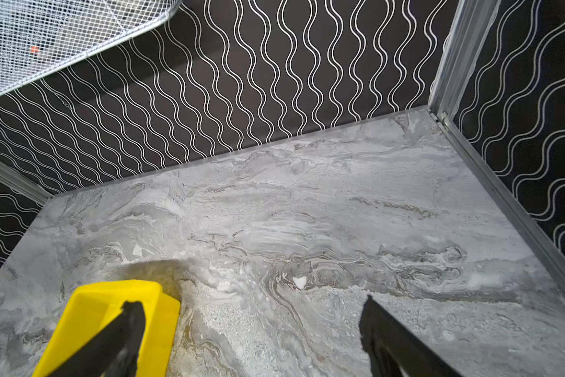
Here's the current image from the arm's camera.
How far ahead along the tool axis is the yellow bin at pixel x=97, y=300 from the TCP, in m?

about 0.207 metres

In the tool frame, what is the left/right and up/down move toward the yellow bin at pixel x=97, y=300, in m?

left 0.294 metres, down 0.255 metres

